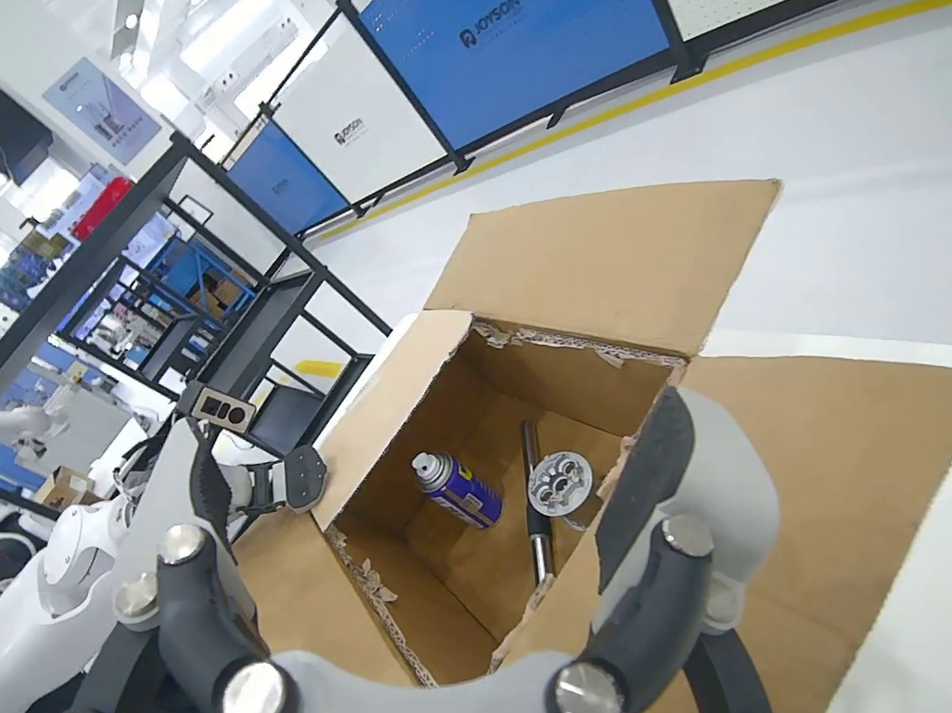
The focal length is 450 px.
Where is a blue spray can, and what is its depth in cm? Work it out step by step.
Position in the image: (461, 490)
Edge pixels: (442, 506), (470, 471)
Size in the image = √((470 − 442)² + (506 − 471)²) = 45 px
Actual size ≈ 4.2 cm
Distance = focal length × actual size / size in the image = 450 × 4.2 / 45 = 42.0 cm
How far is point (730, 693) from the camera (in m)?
0.073
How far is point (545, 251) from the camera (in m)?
0.379
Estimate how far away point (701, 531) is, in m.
0.072
